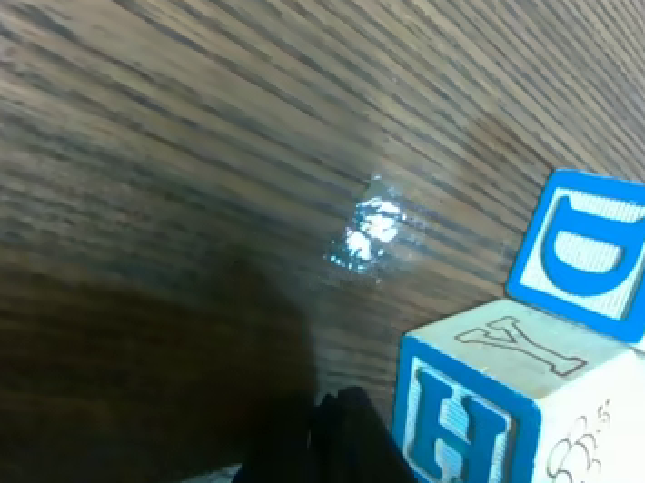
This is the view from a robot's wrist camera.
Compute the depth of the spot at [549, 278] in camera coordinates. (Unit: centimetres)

12.0 cm

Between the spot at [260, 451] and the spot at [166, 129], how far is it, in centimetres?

4.1 cm

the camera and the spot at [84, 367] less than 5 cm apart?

no

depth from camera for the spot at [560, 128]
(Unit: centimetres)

12.3 cm

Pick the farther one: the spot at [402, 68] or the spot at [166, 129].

the spot at [402, 68]

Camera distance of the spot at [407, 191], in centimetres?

10.0 cm

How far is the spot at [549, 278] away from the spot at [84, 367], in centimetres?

8.9 cm

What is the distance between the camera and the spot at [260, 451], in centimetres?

7.3 cm

